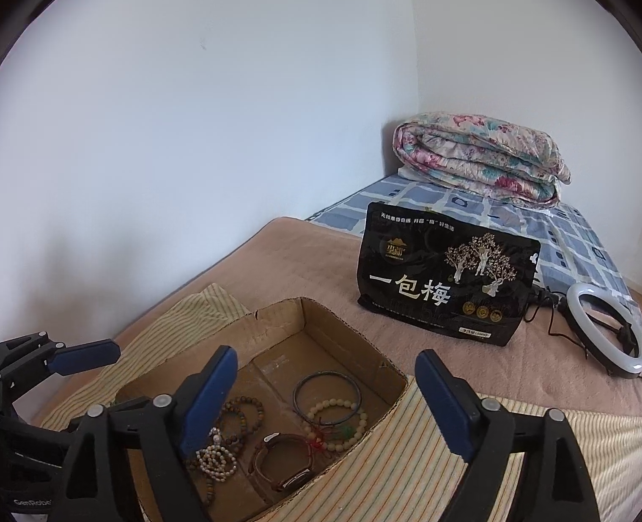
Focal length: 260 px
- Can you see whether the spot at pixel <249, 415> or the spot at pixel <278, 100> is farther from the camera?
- The spot at pixel <278, 100>
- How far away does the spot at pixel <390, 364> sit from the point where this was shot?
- 21.8 cm
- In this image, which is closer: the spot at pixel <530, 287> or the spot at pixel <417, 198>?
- The spot at pixel <530, 287>
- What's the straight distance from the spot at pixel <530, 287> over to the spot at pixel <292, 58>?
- 65.3 cm
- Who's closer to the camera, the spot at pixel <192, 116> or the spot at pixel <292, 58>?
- The spot at pixel <192, 116>
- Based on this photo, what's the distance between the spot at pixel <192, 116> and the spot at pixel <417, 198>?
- 70.7 cm
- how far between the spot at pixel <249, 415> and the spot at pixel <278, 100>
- 59.3 cm
